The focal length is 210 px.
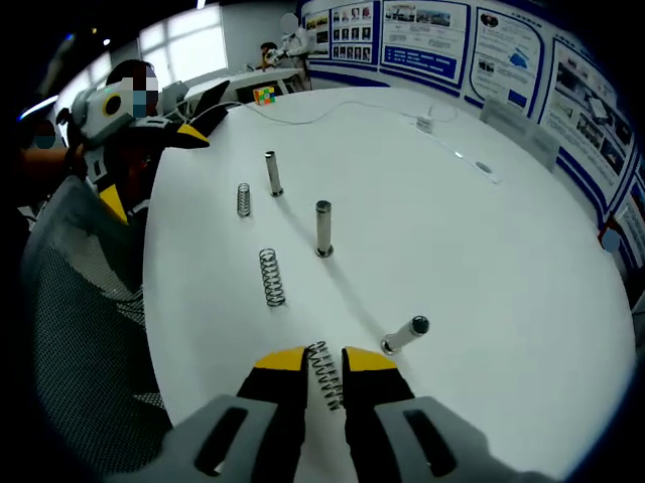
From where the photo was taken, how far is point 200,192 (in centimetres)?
26.4

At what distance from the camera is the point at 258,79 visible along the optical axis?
1.45 metres

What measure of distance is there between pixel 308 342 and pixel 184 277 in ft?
0.46

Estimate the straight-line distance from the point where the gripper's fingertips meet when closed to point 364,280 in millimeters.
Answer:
73

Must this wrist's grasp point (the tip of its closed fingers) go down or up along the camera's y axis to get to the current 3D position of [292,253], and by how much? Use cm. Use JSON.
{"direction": "up", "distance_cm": 5.7}

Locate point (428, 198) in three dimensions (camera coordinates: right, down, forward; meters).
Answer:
(0.136, -0.065, 0.254)

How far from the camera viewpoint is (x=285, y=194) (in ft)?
0.83

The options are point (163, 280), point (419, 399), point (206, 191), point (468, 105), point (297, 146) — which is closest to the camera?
point (419, 399)

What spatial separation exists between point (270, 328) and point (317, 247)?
84 mm

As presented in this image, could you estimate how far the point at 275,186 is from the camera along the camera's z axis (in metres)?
0.24

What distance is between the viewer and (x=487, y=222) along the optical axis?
0.23 metres

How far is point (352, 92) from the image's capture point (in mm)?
649

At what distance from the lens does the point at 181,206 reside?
24.7 cm

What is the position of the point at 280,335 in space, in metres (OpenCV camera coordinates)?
(-0.036, 0.069, 0.153)

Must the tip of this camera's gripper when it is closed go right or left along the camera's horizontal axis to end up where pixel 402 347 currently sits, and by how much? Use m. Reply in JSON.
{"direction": "right", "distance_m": 0.056}

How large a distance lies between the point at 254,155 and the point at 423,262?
0.30 metres

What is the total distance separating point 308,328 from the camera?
0.516 ft

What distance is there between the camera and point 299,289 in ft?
0.58

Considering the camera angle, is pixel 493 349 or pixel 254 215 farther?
pixel 254 215

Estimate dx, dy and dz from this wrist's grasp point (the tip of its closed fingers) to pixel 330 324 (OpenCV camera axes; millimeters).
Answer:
(-1, -1, 34)

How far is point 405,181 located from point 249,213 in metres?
0.21

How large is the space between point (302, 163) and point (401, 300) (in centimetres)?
23.5

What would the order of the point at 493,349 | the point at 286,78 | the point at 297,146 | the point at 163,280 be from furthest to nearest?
the point at 286,78
the point at 297,146
the point at 163,280
the point at 493,349

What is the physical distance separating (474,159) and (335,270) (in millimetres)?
408

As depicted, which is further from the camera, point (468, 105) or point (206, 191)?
point (468, 105)

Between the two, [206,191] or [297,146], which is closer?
[206,191]

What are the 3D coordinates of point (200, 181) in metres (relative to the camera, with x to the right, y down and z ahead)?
(-0.200, -0.105, 0.283)
